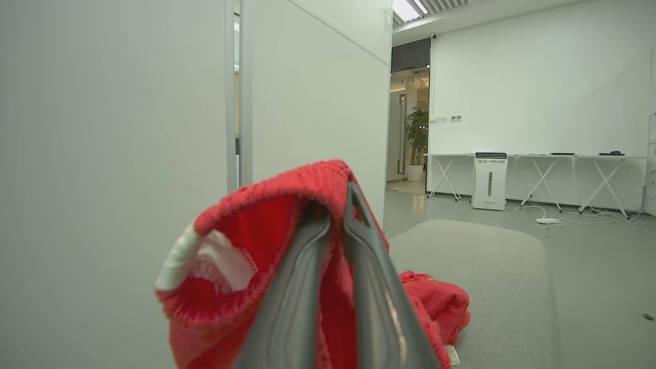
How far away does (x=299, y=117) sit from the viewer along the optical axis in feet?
2.960

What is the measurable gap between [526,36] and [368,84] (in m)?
2.858

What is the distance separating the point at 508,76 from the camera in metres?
2.962

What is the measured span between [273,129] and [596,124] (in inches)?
134.89

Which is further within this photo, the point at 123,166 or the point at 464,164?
the point at 464,164

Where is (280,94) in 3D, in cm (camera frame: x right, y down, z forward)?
(-15.6, -27.6, 82.7)

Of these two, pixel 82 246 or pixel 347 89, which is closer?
pixel 82 246

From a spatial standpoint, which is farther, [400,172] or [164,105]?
[400,172]

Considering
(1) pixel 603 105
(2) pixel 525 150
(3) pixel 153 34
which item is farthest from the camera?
(2) pixel 525 150

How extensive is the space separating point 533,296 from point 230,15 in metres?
1.035

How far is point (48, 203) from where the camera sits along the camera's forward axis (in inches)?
17.02

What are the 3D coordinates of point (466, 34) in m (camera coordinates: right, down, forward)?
(1.810, -1.883, 3.212)

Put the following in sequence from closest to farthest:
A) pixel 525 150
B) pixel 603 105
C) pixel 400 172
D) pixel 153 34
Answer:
pixel 153 34 < pixel 603 105 < pixel 525 150 < pixel 400 172

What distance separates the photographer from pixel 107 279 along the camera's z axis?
0.510 metres

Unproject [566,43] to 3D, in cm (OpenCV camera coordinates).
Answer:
(256.3, -145.4, 255.7)

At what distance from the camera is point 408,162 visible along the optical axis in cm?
450.7

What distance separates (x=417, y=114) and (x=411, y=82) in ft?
1.935

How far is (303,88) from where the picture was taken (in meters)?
0.907

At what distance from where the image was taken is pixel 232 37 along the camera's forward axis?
2.251 ft

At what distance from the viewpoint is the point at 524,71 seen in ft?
9.337

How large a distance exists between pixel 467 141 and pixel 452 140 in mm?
194

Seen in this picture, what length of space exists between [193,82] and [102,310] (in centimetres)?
55.1

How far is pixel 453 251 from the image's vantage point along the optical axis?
822 millimetres
